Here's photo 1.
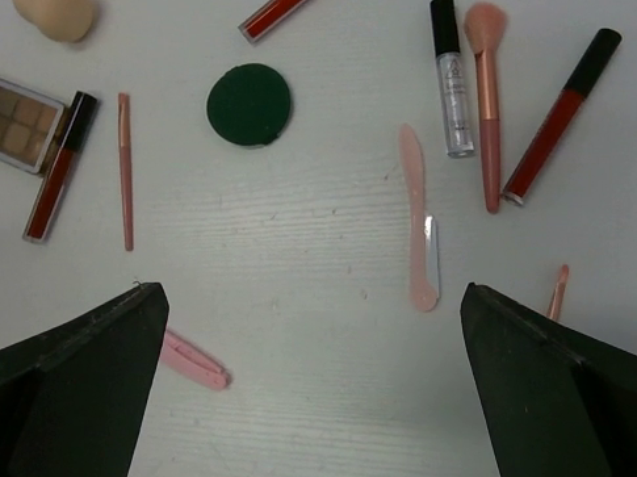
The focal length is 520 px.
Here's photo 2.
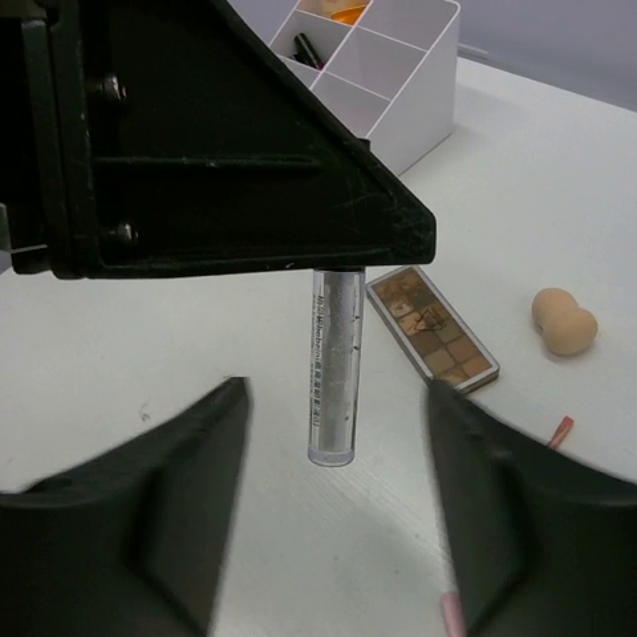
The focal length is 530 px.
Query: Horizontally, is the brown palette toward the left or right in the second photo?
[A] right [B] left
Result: A
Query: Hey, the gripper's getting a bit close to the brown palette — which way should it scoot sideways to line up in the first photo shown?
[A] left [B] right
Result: A
